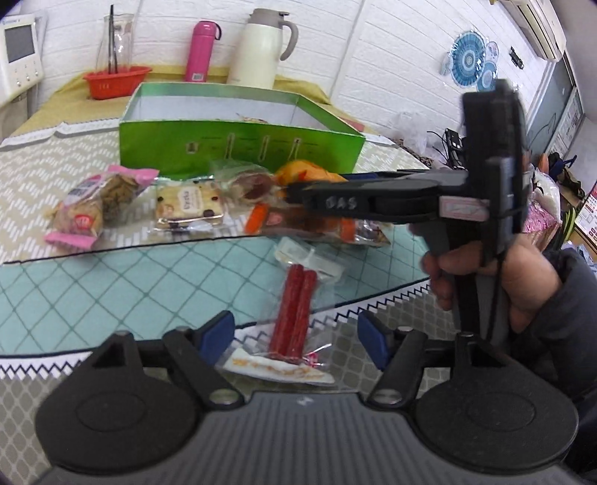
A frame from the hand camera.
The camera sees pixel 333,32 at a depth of 70 cm.
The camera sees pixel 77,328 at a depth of 12 cm.
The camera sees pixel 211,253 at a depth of 20 cm.
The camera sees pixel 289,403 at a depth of 6 cm.
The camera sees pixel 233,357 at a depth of 14 cm.
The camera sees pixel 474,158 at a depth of 12 cm.
